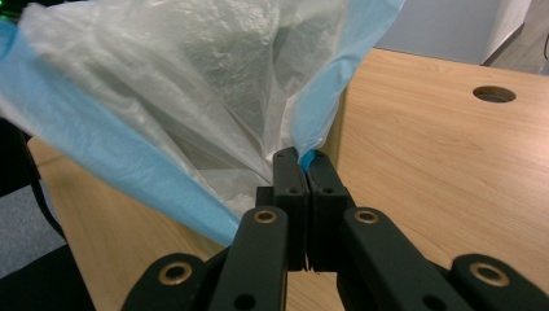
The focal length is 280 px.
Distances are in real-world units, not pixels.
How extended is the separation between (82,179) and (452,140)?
18.66 inches

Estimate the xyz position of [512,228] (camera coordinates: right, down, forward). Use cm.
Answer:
(20.2, 6.3, 23.7)

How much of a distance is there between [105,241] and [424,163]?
0.349 meters

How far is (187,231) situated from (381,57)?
467mm

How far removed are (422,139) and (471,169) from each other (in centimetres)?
6.4

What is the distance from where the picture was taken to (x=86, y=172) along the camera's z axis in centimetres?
38.7

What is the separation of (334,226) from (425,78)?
464 mm

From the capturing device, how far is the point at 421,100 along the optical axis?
1.331 feet

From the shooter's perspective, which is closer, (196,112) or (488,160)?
(196,112)

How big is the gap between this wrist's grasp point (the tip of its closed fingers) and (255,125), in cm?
3.4

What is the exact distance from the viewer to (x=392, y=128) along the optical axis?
1.195ft

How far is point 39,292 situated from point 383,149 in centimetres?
42.7

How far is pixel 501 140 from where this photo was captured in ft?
1.050

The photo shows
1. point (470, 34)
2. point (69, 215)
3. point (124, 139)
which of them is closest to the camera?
point (124, 139)

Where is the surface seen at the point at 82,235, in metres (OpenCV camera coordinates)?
(-0.205, 0.086, 0.300)

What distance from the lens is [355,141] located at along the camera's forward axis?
13.99 inches

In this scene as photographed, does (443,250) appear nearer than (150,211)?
Yes

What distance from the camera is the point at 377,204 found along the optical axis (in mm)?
278

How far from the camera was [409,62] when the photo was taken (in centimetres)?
50.4

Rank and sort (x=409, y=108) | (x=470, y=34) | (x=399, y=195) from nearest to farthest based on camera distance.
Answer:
1. (x=399, y=195)
2. (x=409, y=108)
3. (x=470, y=34)

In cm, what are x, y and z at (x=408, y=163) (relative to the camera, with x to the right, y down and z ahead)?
(15.0, 1.0, 31.2)

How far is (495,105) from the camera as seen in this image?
0.372m

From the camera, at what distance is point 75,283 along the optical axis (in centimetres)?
31.8

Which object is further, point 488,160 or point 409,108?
point 409,108

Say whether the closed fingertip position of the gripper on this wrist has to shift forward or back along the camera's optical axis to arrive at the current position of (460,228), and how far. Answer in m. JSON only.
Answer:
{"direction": "forward", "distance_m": 0.132}

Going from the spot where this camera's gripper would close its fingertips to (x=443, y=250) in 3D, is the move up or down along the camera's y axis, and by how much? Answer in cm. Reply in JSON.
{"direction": "down", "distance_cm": 7.3}

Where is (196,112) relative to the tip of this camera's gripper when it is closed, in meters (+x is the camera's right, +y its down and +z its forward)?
(-0.043, -0.026, 0.013)
